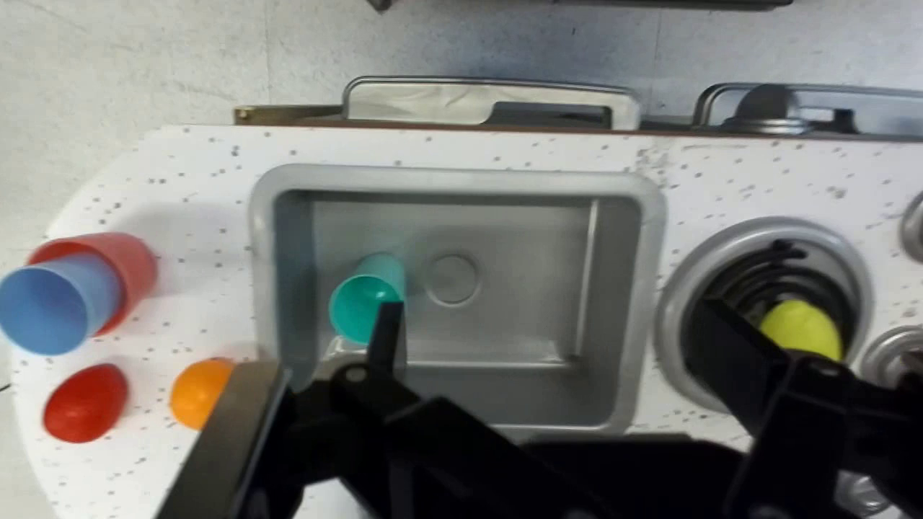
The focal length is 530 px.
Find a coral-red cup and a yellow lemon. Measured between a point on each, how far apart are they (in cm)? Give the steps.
Coral-red cup: pixel (133, 269), depth ~ 30.7 cm
Yellow lemon: pixel (800, 330), depth ~ 29.7 cm
Offset across the image ~ 38.2 cm
Depth offset = 30.7 - 29.7 = 1.0 cm
Total distance = sqrt(offset across the image**2 + depth offset**2) = sqrt(38.2**2 + 1.0**2) = 38.2 cm
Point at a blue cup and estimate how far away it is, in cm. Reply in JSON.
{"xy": [58, 302], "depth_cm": 28.0}
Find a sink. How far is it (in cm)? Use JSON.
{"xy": [462, 179], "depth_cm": 32.0}
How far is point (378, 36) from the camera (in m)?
0.81
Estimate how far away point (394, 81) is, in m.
0.44
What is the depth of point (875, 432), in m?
0.11
